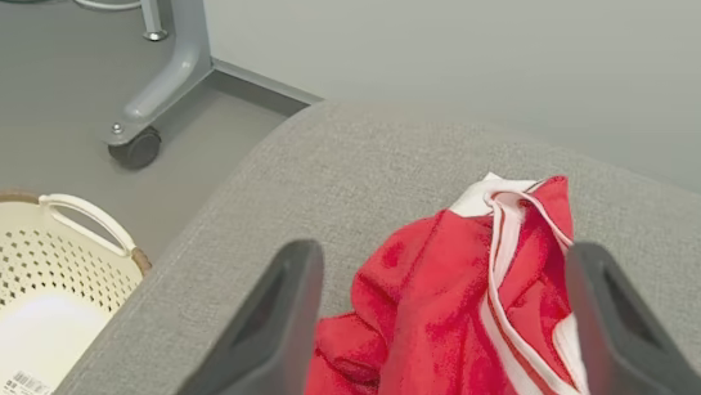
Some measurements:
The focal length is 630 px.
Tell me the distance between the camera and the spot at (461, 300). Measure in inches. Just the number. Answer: 10.3
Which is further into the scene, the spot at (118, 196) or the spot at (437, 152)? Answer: spot at (118, 196)
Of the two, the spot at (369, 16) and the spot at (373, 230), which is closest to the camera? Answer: spot at (373, 230)
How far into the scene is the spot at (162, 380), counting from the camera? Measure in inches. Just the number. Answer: 13.6
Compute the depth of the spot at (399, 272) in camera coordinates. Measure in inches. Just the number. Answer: 12.0
